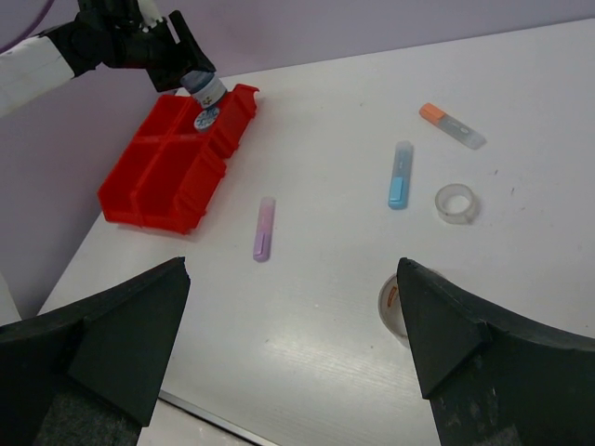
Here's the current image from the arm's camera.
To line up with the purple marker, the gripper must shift left.
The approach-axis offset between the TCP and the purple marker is 244 mm.
